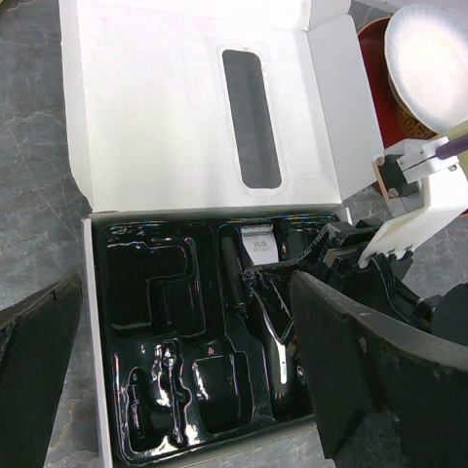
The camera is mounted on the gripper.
In 3D, how far are the fingertips from the white cardboard box at 152,140?
(a) 0.221 meters
(b) 0.116 meters
-> a
